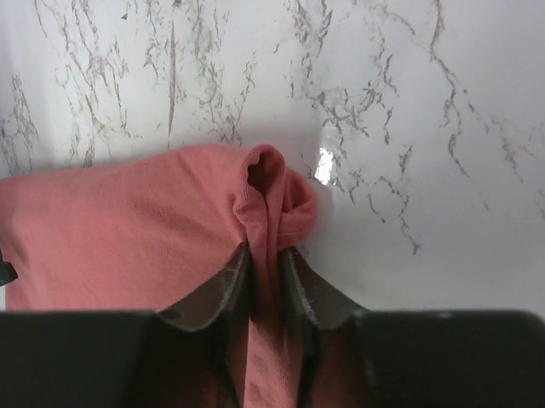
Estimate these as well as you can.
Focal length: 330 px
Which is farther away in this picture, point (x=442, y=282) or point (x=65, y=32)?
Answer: point (x=65, y=32)
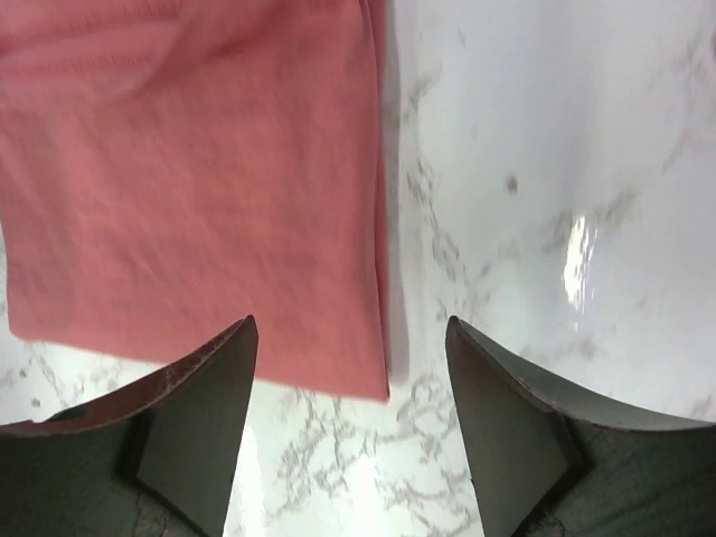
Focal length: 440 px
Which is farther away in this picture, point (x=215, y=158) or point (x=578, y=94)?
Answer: point (x=215, y=158)
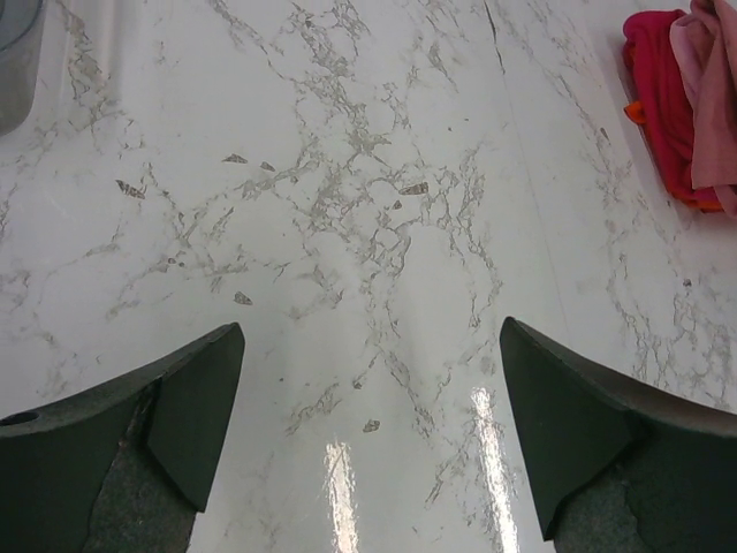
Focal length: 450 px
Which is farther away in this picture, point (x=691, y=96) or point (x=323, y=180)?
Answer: point (x=691, y=96)
